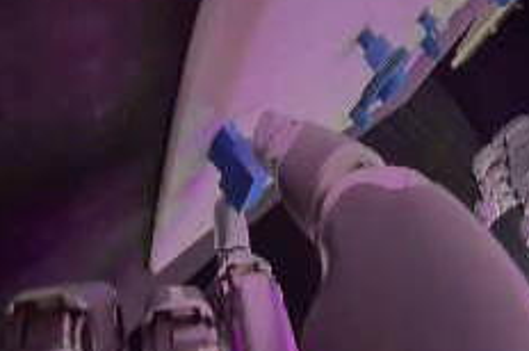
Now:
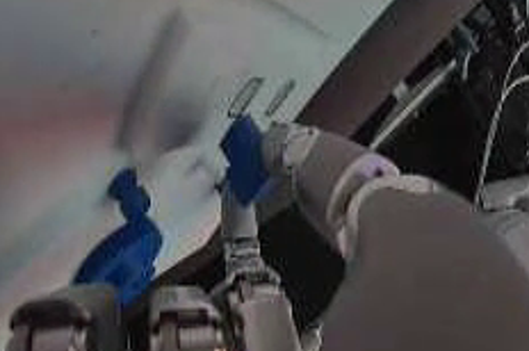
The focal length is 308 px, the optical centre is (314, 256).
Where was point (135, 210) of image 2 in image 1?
[433, 29]
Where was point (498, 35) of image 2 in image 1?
out of view
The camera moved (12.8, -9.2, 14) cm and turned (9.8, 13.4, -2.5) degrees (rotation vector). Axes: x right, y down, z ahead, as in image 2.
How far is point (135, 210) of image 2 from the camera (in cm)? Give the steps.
Match in image 1: (433, 29)
Lens distortion: too large to triangulate
Depth by eye ~ 12.2 cm
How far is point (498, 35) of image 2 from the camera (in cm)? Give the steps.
Match in image 1: out of view, so can't triangulate
Depth by eye ~ 61.2 cm
